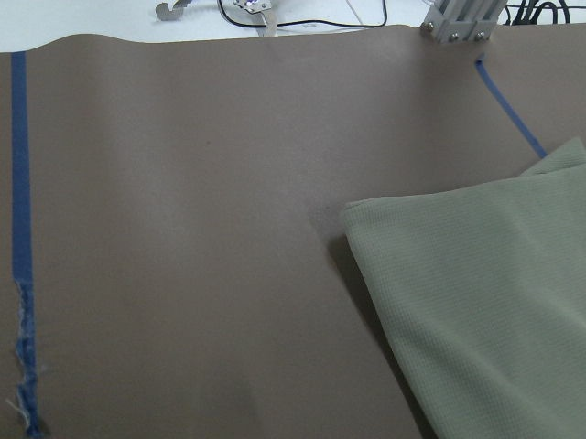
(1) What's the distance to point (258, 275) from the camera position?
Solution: Around 25.9 centimeters.
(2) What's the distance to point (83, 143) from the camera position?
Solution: Around 28.9 centimeters.
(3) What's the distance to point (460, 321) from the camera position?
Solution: Around 26.5 centimeters.
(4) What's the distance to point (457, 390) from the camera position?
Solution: Around 24.1 centimeters.
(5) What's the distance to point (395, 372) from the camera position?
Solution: Around 24.1 centimeters.
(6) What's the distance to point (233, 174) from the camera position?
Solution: Around 29.7 centimeters.
